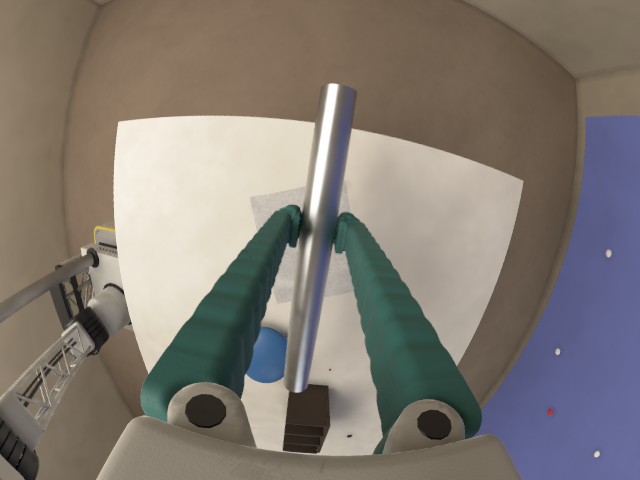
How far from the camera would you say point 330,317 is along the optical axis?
1.746ft

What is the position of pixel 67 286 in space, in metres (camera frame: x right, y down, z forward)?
(-2.084, 0.384, 1.205)

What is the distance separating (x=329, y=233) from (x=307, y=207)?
4.0 centimetres

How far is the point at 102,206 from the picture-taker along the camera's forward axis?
3.778ft

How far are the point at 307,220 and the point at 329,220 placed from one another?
0.084 feet

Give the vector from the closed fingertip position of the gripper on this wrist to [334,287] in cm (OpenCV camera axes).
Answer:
(3.3, 11.5, 20.7)

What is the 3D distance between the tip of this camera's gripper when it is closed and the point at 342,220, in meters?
0.041

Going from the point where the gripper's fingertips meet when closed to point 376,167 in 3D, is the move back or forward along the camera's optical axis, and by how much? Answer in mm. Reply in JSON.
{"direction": "forward", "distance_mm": 138}

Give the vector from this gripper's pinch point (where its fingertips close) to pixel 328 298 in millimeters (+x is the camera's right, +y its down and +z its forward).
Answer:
(21, 141, 215)

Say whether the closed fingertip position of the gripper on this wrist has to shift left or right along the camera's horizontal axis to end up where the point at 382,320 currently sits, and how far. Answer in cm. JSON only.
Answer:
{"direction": "right", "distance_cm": 3.1}

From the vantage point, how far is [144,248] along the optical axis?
482 millimetres

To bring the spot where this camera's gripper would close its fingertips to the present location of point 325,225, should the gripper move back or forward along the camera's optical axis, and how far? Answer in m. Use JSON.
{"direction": "back", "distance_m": 0.022}

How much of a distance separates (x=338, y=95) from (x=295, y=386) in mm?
429

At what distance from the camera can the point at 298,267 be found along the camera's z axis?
0.994 feet

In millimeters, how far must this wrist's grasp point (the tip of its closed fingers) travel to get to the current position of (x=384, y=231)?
218

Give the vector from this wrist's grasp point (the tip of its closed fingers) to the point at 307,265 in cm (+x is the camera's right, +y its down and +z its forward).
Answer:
(-1.3, 4.6, -0.8)

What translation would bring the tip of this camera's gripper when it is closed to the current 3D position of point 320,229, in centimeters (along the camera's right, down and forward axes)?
(0.3, 0.3, -2.2)

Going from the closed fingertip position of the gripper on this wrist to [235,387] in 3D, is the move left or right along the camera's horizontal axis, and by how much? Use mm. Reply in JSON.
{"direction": "left", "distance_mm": 25}

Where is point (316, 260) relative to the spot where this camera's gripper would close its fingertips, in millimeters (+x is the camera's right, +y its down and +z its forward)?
(-2, 39, -11)

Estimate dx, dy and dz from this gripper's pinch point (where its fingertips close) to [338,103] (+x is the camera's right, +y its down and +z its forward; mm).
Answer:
(23, -135, -64)
